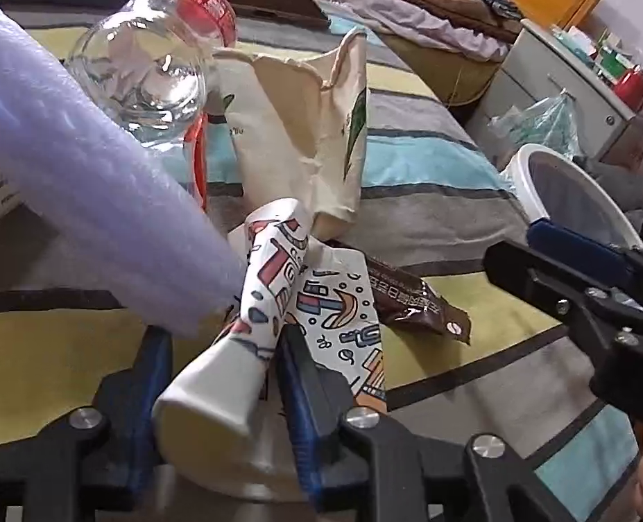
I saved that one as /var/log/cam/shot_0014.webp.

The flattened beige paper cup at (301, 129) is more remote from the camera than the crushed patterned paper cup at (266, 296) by 6.8cm.
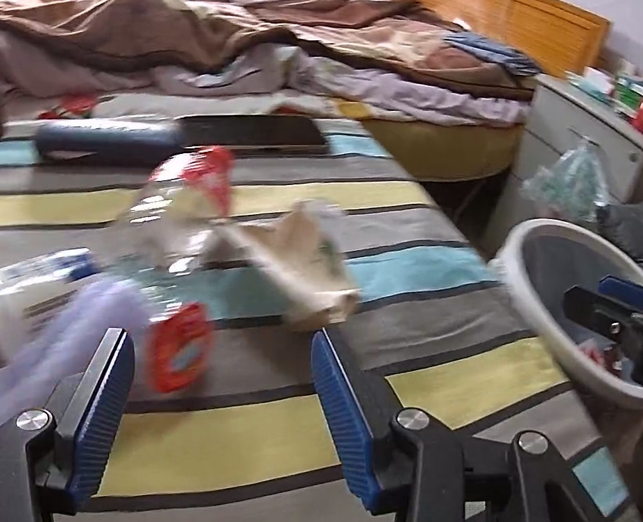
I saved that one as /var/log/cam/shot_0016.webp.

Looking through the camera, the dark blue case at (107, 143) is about 33.2cm away.
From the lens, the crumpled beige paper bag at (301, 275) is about 23.7cm away.
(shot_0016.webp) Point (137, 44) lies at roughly 75.4cm from the camera.
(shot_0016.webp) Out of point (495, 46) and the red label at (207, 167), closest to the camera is the red label at (207, 167).
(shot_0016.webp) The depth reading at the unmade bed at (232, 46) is 82.0cm.
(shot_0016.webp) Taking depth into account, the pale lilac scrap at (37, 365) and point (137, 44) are 83.0cm apart.
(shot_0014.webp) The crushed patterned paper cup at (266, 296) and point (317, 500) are 4.9cm apart.
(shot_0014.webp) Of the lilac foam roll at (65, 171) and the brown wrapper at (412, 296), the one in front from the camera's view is the lilac foam roll.
